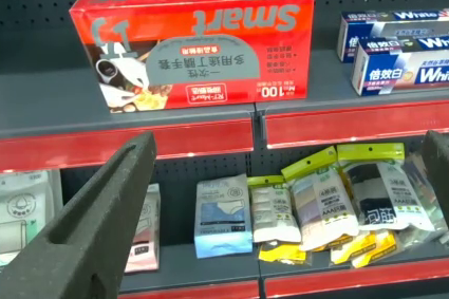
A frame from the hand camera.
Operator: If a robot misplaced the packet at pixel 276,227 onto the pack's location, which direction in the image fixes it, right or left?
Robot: right
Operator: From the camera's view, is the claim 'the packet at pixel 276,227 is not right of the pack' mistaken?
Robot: yes
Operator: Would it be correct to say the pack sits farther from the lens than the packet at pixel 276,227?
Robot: no
